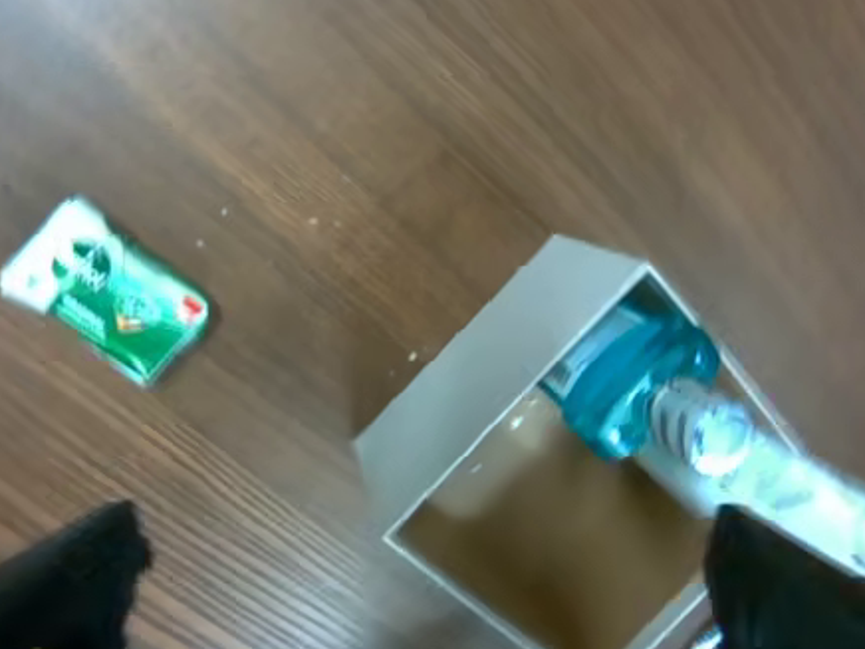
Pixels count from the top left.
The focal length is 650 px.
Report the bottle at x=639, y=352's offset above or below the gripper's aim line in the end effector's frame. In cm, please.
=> Down 8.0 cm.
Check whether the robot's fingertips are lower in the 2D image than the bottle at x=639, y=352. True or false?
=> True.
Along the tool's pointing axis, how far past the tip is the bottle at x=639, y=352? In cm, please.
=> Approximately 19.2 cm.
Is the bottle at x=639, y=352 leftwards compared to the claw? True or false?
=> false
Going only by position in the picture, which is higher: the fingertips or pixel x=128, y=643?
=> The fingertips.
